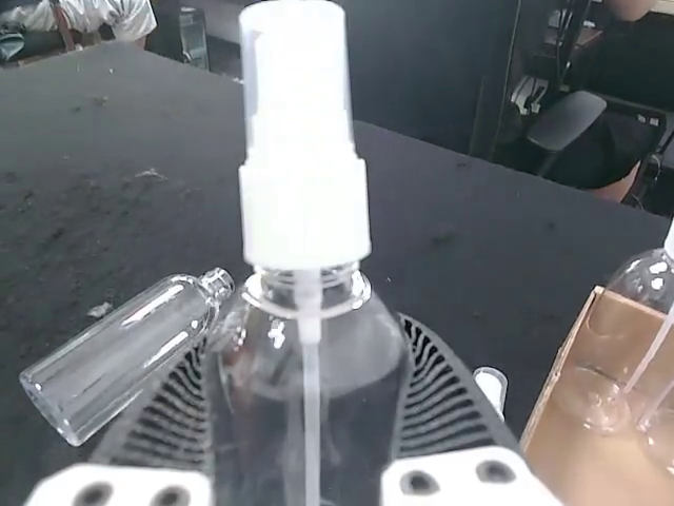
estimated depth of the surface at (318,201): 0.087 m.
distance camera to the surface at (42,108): 0.490 m.
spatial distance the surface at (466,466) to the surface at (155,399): 0.059 m.
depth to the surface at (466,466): 0.078 m.
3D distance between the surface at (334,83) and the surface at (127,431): 0.073 m.
